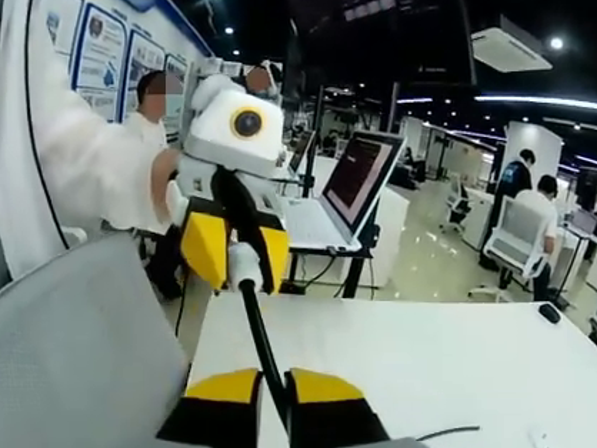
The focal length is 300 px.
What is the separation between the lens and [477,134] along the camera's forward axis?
497.5 centimetres

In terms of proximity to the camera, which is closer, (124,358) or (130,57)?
(124,358)

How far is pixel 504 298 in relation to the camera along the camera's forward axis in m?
2.202

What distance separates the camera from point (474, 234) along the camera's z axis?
364.0 centimetres

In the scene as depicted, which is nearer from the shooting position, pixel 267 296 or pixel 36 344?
pixel 36 344

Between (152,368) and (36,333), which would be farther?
(152,368)

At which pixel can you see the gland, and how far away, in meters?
(244, 270), 0.163 meters

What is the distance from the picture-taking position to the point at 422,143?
5392mm

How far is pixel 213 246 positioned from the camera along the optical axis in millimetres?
164

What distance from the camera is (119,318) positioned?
0.295 meters

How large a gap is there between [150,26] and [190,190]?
276.7 centimetres

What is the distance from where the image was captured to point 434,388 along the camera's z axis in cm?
43.4

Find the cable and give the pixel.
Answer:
[256,336]

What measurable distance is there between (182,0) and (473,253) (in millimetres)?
4590

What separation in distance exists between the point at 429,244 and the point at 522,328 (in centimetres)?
313.7

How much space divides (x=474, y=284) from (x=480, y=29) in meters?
2.570

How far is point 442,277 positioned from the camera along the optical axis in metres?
2.725

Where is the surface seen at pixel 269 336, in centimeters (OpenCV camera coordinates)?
(-5.2, 20.5, 52.0)

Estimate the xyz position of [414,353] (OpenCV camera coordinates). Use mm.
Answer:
(236, 254, 527)
